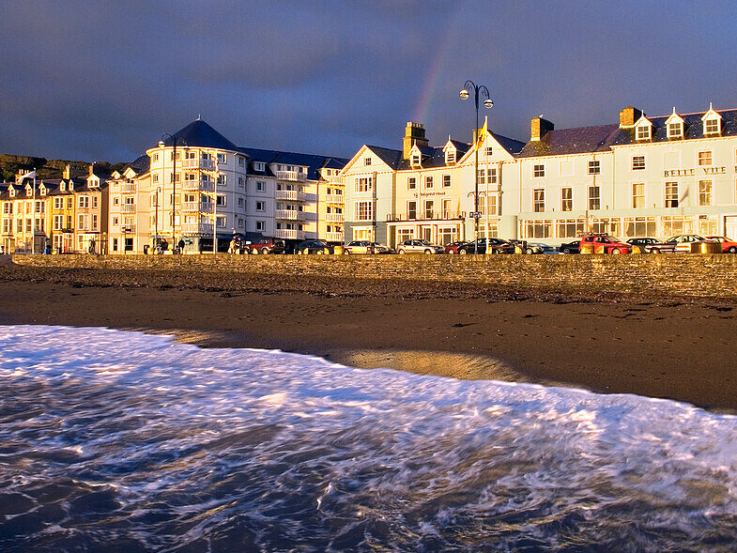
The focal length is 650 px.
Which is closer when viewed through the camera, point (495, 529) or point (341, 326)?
point (495, 529)

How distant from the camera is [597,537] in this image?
16.0ft

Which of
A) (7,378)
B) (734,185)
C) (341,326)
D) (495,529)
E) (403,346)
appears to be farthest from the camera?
(734,185)

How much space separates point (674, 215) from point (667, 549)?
165 feet

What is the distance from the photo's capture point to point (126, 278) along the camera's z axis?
40.9 metres

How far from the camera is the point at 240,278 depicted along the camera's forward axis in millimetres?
39102

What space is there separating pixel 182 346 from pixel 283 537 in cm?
1016

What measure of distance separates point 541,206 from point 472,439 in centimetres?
5082

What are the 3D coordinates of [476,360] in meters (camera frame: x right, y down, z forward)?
(2.05, 1.59, 12.59)

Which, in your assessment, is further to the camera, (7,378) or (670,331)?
(670,331)

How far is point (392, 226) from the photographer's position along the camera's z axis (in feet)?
210

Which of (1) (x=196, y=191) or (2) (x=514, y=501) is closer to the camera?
(2) (x=514, y=501)

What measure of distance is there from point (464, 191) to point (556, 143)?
9.01 metres

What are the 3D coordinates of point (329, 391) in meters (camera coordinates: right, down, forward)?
(-0.59, 1.71, 9.83)

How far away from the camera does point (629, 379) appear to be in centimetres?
1064

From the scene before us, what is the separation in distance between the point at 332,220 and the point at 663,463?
72048 millimetres

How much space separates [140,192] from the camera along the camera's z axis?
77.1m

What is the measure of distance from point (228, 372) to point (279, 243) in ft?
130

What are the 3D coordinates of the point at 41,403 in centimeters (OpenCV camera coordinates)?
(-447, 173, 887)

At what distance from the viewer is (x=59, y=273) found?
46.4 meters

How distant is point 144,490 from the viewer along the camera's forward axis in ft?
18.8

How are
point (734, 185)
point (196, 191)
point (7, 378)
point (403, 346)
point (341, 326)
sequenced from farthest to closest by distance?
point (196, 191) > point (734, 185) > point (341, 326) > point (403, 346) > point (7, 378)

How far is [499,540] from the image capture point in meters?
4.81
